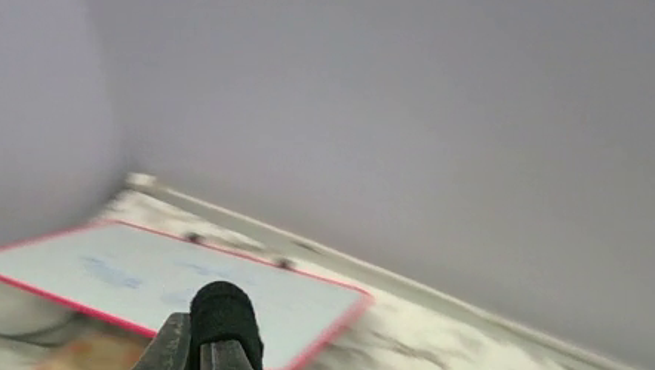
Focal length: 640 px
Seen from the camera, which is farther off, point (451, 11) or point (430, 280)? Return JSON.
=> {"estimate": "point (430, 280)"}
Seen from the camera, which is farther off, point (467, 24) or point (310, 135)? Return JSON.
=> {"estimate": "point (310, 135)"}
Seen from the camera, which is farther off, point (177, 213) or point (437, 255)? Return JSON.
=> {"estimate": "point (177, 213)"}
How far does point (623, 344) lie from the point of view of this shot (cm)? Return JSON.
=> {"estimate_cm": 79.5}
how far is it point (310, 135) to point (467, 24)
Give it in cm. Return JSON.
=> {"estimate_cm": 25.7}
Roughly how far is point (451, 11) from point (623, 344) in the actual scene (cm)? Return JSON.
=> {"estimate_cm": 43.9}
